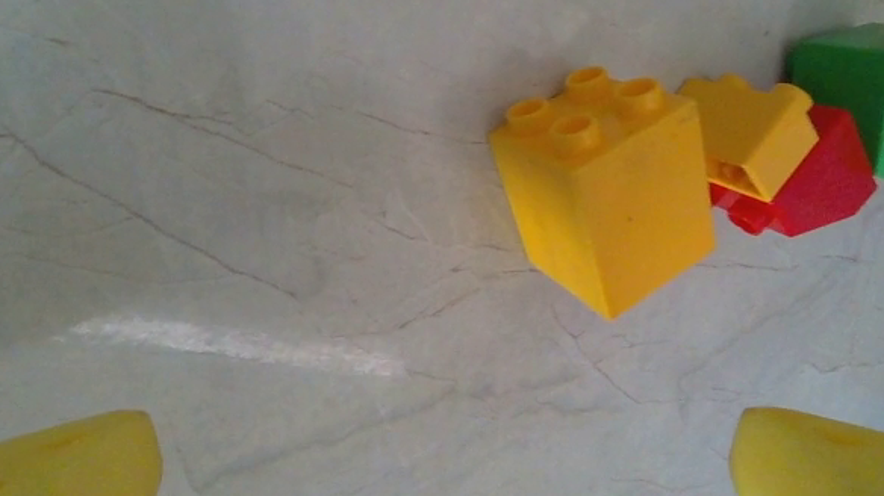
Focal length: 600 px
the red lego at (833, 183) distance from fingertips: 4.6 inches.
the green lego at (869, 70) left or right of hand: Right.
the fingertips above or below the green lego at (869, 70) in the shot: Below.
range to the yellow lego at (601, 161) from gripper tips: 2.3 inches.
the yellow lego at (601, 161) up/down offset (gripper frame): Up: 1.3 inches.
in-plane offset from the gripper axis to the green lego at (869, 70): Right: 4.1 inches, up: 1.6 inches.
